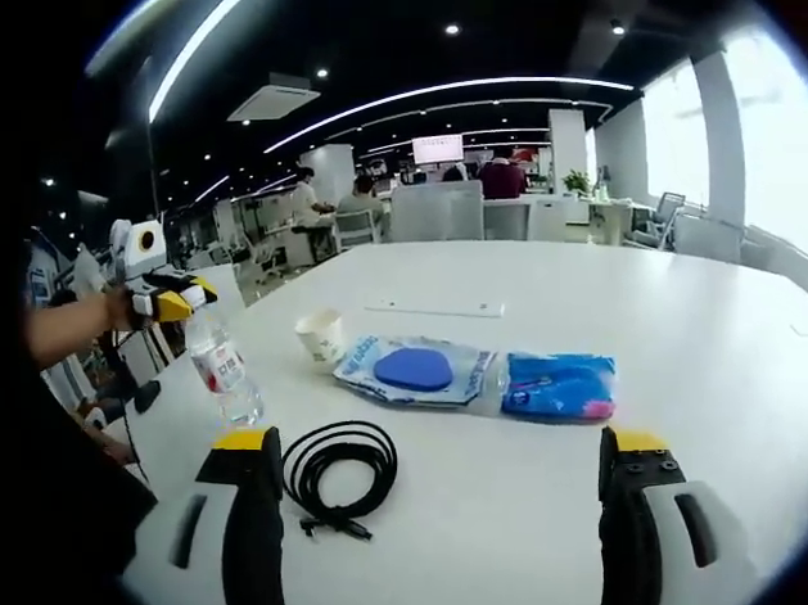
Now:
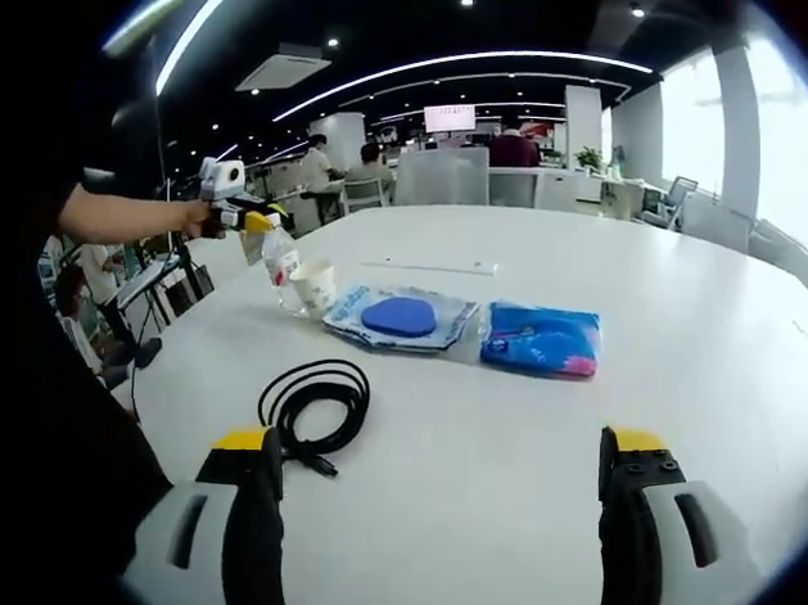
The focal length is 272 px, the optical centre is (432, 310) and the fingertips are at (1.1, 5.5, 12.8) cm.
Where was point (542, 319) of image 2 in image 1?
[560, 368]
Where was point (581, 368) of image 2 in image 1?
[600, 412]
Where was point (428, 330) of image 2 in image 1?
[445, 383]
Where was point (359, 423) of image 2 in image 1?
[388, 486]
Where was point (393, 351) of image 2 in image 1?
[412, 407]
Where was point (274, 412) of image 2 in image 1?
[295, 474]
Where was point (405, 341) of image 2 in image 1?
[423, 396]
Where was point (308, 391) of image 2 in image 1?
[330, 451]
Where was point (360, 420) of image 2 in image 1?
[389, 483]
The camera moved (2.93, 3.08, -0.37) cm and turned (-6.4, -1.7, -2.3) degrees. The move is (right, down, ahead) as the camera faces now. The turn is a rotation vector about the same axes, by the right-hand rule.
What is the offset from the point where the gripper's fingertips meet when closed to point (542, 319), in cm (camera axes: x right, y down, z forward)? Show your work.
In image 1: (560, 368)
Lens distortion: too large to triangulate
Estimated depth ≈ 29.5 cm
Right of the camera ≈ 12.6 cm
Down from the camera ≈ 1.0 cm
Offset = (right, down, depth) - fingertips = (12.6, 1.0, 29.5) - (1.1, 5.5, 12.8) = (11.5, -4.5, 16.7) cm
Between the fingers? no
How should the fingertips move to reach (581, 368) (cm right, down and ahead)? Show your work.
In image 1: (600, 412)
Lens distortion: too large to triangulate
Estimated depth ≈ 26.1 cm
Right of the camera ≈ 16.2 cm
Down from the camera ≈ 6.3 cm
Offset = (right, down, depth) - fingertips = (16.2, 6.3, 26.1) - (1.1, 5.5, 12.8) = (15.1, 0.8, 13.3) cm
Between the fingers? no
